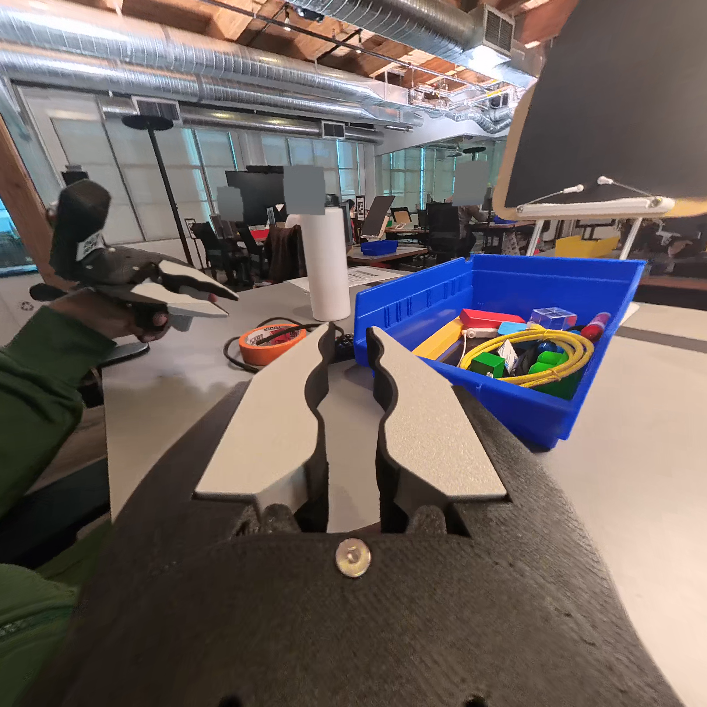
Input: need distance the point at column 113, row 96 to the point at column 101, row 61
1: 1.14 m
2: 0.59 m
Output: 1
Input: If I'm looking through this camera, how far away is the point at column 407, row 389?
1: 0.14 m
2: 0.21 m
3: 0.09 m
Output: 3
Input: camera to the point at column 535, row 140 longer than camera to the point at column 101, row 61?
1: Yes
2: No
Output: 2
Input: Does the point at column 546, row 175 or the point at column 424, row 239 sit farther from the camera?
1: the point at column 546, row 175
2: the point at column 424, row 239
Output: 2
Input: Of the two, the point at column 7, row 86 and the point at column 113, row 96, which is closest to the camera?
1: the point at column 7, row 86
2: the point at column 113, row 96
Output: 1
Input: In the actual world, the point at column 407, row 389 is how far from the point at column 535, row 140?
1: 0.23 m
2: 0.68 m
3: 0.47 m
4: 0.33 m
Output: 2
